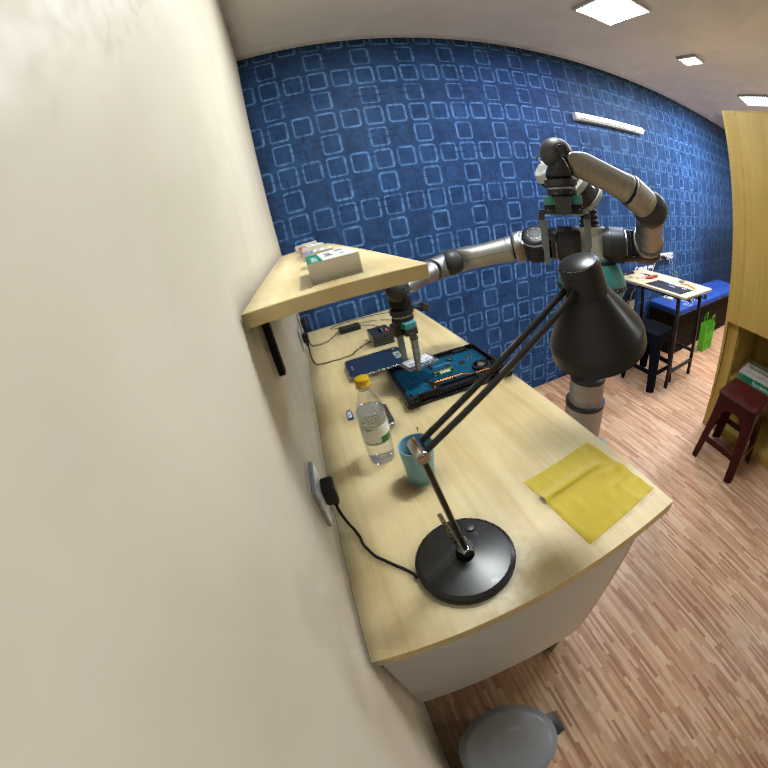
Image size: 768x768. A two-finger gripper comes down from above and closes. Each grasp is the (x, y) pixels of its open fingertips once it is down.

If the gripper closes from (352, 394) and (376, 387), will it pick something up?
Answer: Yes

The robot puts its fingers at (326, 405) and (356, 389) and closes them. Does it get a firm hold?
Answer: No

